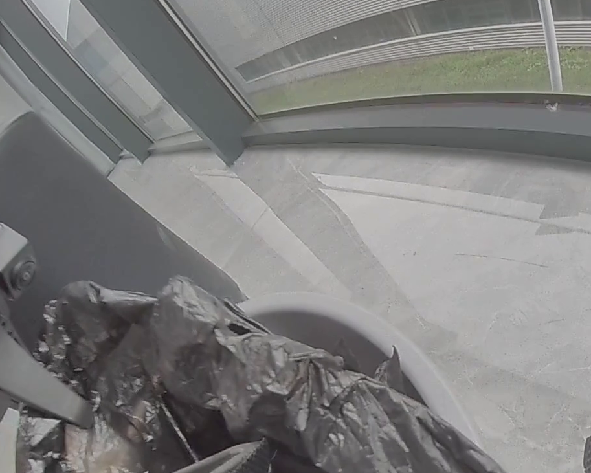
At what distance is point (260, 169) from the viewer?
0.946m

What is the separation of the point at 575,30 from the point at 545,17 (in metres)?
0.043

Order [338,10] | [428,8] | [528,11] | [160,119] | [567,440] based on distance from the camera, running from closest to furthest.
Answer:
[567,440]
[528,11]
[428,8]
[338,10]
[160,119]

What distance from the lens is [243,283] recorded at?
0.662 meters

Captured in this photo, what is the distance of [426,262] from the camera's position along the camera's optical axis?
0.421 meters

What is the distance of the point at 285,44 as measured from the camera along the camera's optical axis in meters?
0.716

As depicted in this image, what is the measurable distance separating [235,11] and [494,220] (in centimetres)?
71.3

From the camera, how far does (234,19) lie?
0.749m

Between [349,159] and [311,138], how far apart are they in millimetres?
161

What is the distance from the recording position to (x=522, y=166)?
41.3 cm

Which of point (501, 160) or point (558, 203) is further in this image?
point (501, 160)

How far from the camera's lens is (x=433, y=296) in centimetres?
38.3

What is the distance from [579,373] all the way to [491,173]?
12.54 inches

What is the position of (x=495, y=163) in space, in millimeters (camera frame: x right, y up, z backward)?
(293, 120, -449)

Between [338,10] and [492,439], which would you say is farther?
[338,10]

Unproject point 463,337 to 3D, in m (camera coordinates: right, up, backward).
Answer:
(0.179, -0.111, -0.326)

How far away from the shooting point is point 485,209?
0.410 m

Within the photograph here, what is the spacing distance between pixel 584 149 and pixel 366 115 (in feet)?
1.423

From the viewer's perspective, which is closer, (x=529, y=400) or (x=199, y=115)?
(x=529, y=400)

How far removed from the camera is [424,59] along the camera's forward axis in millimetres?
514

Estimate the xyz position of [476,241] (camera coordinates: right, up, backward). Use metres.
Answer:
(0.227, -0.003, -0.390)

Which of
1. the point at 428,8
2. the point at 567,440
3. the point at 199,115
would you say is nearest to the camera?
the point at 567,440

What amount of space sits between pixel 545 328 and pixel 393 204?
315mm
